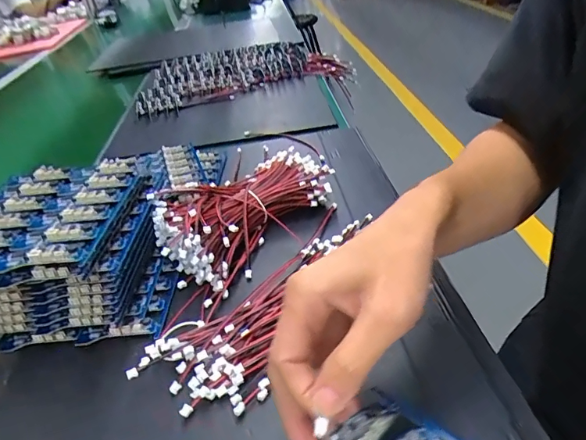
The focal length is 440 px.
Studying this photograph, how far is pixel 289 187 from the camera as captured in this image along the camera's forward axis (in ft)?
1.566

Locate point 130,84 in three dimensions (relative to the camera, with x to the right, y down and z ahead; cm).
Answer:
(-40.8, -34.1, 111.5)

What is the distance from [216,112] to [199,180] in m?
0.294

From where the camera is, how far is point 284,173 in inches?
19.08

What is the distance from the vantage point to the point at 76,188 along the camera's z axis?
0.399 metres

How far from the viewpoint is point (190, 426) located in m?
0.298

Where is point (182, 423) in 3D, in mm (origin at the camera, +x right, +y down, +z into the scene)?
(-74, 137, 298)

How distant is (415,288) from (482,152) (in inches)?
7.27

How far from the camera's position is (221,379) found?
0.311 metres

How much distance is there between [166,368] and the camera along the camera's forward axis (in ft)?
1.073

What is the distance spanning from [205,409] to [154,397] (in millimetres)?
43

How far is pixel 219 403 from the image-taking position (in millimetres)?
304

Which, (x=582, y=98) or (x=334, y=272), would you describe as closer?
(x=334, y=272)

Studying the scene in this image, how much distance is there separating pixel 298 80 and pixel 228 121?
0.179 meters

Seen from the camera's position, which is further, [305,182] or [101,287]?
[305,182]

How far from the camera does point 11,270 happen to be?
1.035ft

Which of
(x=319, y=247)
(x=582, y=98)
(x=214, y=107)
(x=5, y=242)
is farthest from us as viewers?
(x=214, y=107)

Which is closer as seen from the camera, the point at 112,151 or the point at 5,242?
the point at 5,242

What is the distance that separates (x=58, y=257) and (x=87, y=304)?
5.2 centimetres

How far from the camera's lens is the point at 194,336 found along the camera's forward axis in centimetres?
33.8

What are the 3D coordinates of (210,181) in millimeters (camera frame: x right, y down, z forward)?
(-105, -49, 566)

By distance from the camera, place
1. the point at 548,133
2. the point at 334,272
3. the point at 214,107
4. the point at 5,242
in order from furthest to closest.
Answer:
the point at 214,107
the point at 5,242
the point at 548,133
the point at 334,272

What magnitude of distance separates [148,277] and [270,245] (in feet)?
0.395
